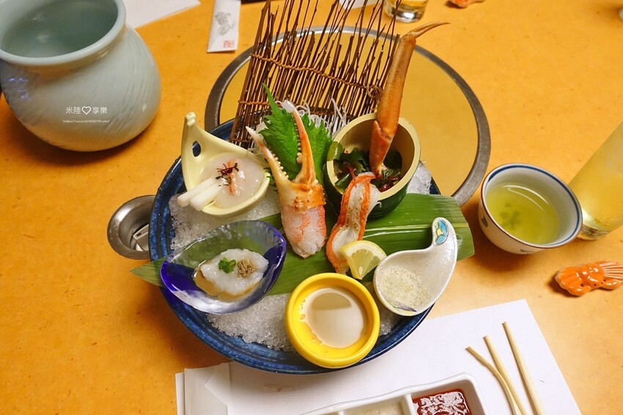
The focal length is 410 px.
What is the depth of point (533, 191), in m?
0.359
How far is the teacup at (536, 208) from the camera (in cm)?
38.5
